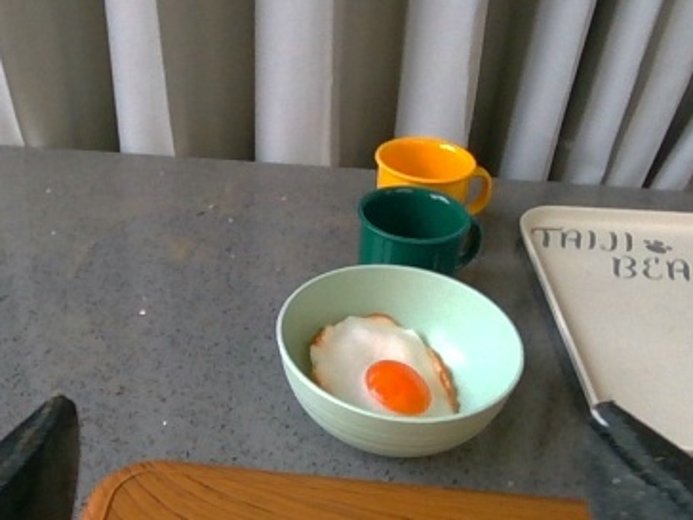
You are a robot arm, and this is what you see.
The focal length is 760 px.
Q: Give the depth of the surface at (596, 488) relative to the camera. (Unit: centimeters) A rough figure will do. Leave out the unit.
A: 10
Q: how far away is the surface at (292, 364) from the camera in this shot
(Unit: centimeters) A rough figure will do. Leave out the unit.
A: 37
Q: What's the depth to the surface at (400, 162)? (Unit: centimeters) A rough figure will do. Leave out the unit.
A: 61
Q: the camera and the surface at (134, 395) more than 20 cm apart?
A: Yes.
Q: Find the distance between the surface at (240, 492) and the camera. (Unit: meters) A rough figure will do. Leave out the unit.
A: 0.36
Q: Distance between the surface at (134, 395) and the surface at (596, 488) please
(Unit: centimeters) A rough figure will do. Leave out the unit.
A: 36
